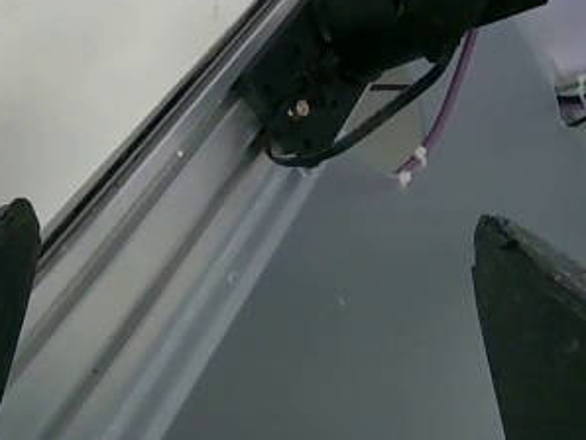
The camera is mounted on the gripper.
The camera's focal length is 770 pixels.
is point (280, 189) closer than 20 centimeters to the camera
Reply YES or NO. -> NO
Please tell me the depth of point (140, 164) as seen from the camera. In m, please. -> Approximately 0.364 meters
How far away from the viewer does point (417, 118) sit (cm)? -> Approximately 54.8 centimeters
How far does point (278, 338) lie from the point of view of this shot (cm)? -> Approximately 40.9 centimeters
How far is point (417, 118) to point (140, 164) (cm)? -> Approximately 24.9 centimeters
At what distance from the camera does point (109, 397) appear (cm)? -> Approximately 33.2 centimeters
